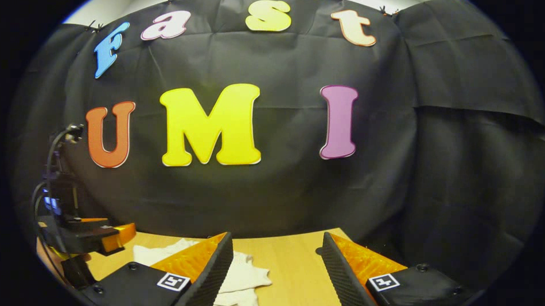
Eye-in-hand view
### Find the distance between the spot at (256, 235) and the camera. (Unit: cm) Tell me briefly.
It's about 71.3 centimeters away.

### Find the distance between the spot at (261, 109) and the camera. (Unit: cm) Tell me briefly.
It's about 63.8 centimeters away.

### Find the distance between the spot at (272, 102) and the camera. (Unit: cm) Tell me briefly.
It's about 64.6 centimeters away.

